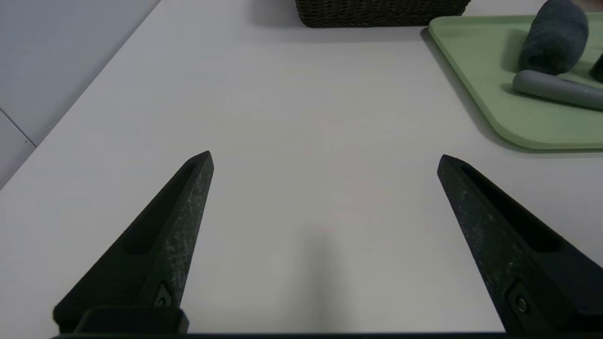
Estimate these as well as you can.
* **the spot at [188, 312] camera distance:** 17.9 cm
* **the spot at [322, 93] distance to camera:** 32.7 cm
* **depth of the spot at [131, 188]:** 24.4 cm
* **nearer to lens (the spot at [500, 141] / the spot at [476, 233]):** the spot at [476, 233]
* **the spot at [19, 209] distance to camera:** 23.2 cm
